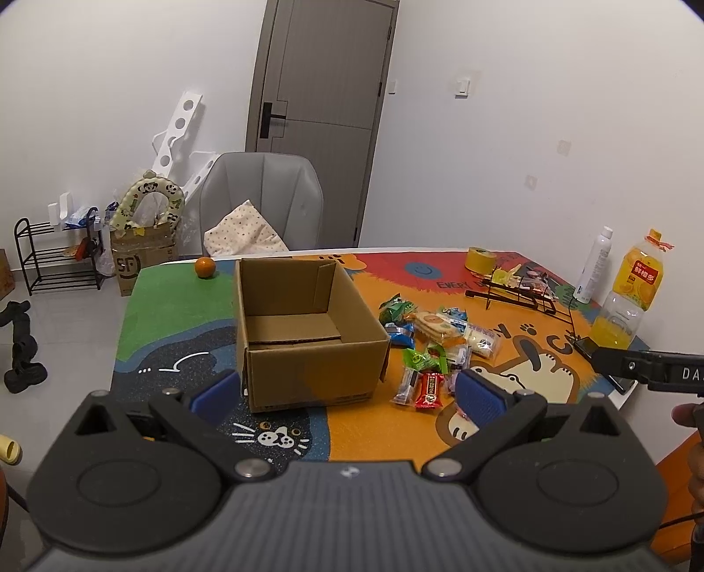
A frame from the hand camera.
<question>The surface at (499, 79) — depth?
[a] 1080 mm [b] 534 mm [c] 264 mm [d] 2181 mm</question>
<answer>a</answer>
<question>Quick sanity check: the surface at (328, 215) more than 1000 mm out from the camera?
[a] Yes [b] No</question>
<answer>a</answer>
<question>Which sits in front relative to the camera, the surface at (333, 468) or the surface at (440, 416)?
[a] the surface at (440, 416) [b] the surface at (333, 468)</question>
<answer>b</answer>
<question>distance camera the surface at (535, 85)
[a] 925 mm [b] 456 mm</question>
<answer>a</answer>
<question>Depth check: is the surface at (376, 245) in front of the surface at (464, 399) from the camera's point of view?
[a] Yes [b] No</question>
<answer>b</answer>
<question>Determine the distance from the surface at (499, 79) to the surface at (464, 399).
[a] 5279 mm [b] 2801 mm [c] 789 mm [d] 1486 mm</question>
<answer>d</answer>
